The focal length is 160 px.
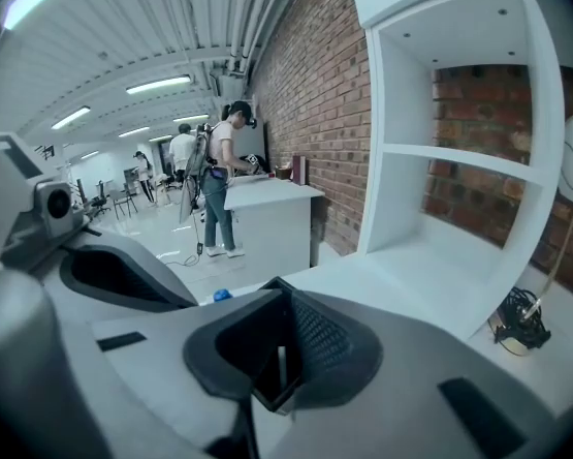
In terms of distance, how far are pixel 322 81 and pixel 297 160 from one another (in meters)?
0.56

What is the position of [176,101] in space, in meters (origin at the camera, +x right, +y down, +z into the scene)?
(-2.887, -3.172, 2.720)

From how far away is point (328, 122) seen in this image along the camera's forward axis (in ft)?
2.48

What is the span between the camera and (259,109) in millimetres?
2070

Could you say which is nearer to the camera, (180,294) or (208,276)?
(180,294)

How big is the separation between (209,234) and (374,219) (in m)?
1.61

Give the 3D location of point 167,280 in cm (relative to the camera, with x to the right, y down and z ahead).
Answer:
(-7.3, 3.3, 8.1)

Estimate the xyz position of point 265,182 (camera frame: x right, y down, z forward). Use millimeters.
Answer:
(-183, -410, 1313)

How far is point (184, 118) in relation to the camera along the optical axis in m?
3.10

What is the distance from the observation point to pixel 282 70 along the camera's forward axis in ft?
3.46

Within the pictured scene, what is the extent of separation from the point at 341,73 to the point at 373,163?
0.70 meters

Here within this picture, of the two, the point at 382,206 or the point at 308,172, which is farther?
the point at 308,172

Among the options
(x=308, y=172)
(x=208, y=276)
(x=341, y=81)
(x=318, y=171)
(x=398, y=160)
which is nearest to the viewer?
(x=398, y=160)

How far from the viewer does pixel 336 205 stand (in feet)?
2.96

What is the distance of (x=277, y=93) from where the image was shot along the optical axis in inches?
51.62

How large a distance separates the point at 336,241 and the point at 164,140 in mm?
4905

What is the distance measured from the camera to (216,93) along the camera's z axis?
2.61m

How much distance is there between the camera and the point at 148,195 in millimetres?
3065

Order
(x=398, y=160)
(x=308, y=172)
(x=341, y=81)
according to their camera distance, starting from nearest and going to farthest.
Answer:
(x=398, y=160) → (x=341, y=81) → (x=308, y=172)

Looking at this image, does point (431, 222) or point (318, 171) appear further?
point (318, 171)

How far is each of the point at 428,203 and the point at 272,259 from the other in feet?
3.02

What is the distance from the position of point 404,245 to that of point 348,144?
1.858 feet

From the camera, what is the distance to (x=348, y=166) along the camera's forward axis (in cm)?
72.1
